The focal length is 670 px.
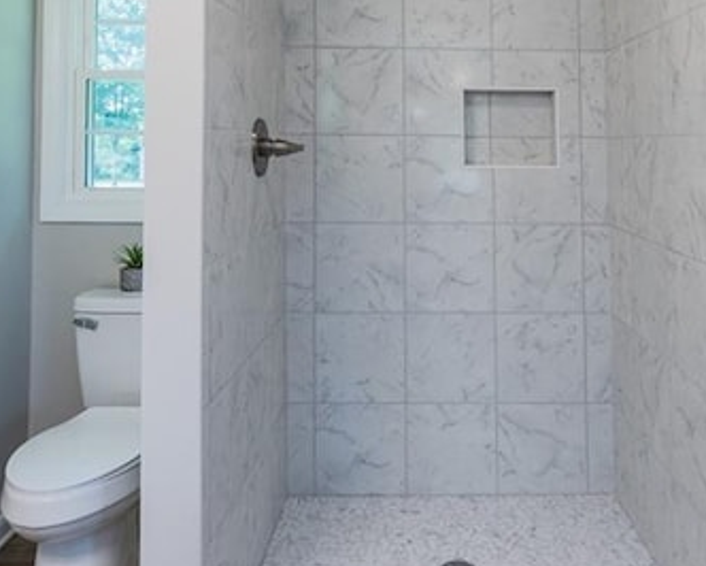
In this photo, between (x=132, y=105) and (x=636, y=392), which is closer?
(x=636, y=392)

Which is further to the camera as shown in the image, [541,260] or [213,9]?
[541,260]

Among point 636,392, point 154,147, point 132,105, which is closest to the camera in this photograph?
point 154,147

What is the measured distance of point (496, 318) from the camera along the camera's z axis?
243 cm

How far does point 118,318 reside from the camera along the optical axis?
89.5 inches

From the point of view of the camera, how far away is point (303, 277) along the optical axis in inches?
94.3

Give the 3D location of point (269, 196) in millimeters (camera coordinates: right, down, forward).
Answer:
(-270, -272, 2093)

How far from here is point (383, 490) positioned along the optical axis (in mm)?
2447

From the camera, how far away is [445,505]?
7.87 ft

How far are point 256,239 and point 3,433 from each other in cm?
128

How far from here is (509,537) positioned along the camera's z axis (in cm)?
218

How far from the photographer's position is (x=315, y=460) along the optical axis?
8.00 feet

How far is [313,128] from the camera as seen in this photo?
236cm

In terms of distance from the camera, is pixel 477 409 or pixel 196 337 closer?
pixel 196 337

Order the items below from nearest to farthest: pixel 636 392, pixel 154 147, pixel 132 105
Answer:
pixel 154 147, pixel 636 392, pixel 132 105

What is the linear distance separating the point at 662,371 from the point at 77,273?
2.05 metres

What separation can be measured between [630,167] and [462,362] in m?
0.86

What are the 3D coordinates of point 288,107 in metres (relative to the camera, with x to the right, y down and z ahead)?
(-0.23, -0.62, 2.34)

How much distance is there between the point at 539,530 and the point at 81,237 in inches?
76.8

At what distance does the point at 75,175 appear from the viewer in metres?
2.54

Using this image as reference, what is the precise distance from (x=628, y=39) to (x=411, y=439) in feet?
4.97

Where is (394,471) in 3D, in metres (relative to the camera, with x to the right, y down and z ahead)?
(0.15, 0.69, 2.45)

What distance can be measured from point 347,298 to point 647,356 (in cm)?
99
